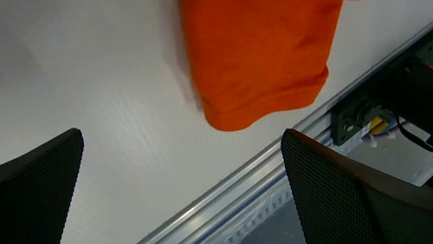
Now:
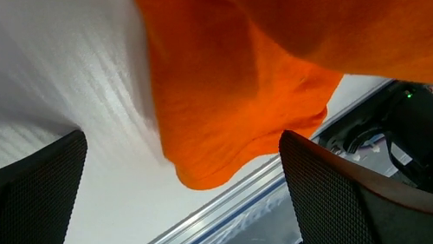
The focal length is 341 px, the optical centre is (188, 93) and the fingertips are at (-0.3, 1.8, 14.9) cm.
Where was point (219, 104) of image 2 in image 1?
[235, 40]
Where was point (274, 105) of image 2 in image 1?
[281, 59]
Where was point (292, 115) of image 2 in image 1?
[297, 74]
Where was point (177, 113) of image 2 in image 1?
[203, 41]
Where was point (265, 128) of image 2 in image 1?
[276, 84]
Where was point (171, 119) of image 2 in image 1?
[198, 46]
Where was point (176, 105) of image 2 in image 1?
[202, 34]
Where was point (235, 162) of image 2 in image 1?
[253, 109]
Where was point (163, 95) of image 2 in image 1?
[190, 26]
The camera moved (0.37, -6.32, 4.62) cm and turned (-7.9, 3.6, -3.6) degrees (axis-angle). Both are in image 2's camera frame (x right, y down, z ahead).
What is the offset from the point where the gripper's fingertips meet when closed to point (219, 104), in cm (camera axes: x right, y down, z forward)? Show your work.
Same point in image 1: (235, 40)
Lens distortion: small
Corrected for the turn = (235, 40) rotated by (7.9, -3.6, 3.6) degrees = (219, -6)
Disparity in y = -6 - 104 = -110 px
Pixels from centre = -6 - 93 = -99 px
Depth = (focal length × move down - pixels from centre × move ahead) / disparity = (341 × (-6.32) - (-99) × 4.62) / (-110) = (-2155.12 - (-457.38)) / (-110) = -1697.74 / (-110) = 15.4 cm
Right of the camera = (x - centre x) × depth / focal length = (219 - 188) × 15.4 / 341 = 1.4 cm
Down from the camera = (y - centre y) × depth / focal length = (104 - 93) × 15.4 / 341 = 0.5 cm
From the fingertips = (right, down, depth) - fingertips = (1.4, 0.5, 15.4) - (-0.3, 1.8, 14.9) = (1.7, -1.3, 0.5) cm
If I closed now, would that point be between the fingertips? maybe
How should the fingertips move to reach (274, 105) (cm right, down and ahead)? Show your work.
Same point in image 1: (281, 59)
Lens distortion: small
Corrected for the turn = (281, 59) rotated by (7.9, -3.6, 3.6) degrees = (264, 17)
Disparity in y = 17 - 105 = -88 px
Pixels from centre = 17 - 93 = -76 px
Depth = (focal length × move down - pixels from centre × move ahead) / disparity = (341 × (-6.32) - (-76) × 4.62) / (-88) = (-2155.12 - (-351.12)) / (-88) = -1804 / (-88) = 20.5 cm
Right of the camera = (x - centre x) × depth / focal length = (274 - 188) × 20.5 / 341 = 5.2 cm
Down from the camera = (y - centre y) × depth / focal length = (105 - 93) × 20.5 / 341 = 0.7 cm
From the fingertips = (right, down, depth) - fingertips = (5.2, 0.7, 20.5) - (-0.3, 1.8, 14.9) = (5.5, -1.1, 5.6) cm
If I closed now, would that point be between the fingertips? no
